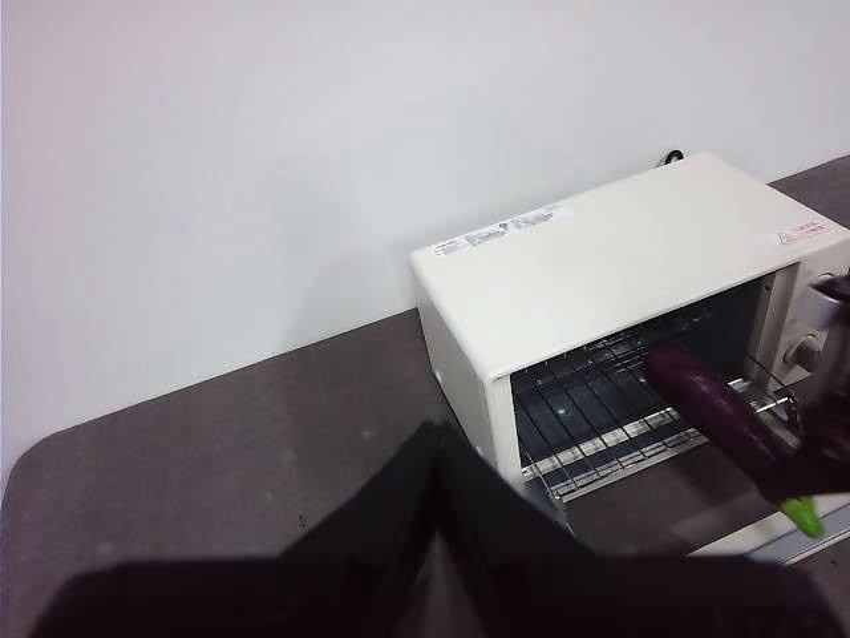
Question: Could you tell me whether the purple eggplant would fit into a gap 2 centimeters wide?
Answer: No.

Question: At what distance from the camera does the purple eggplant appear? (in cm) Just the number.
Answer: 47.5

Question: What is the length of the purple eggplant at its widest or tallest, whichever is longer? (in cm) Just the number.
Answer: 13.9

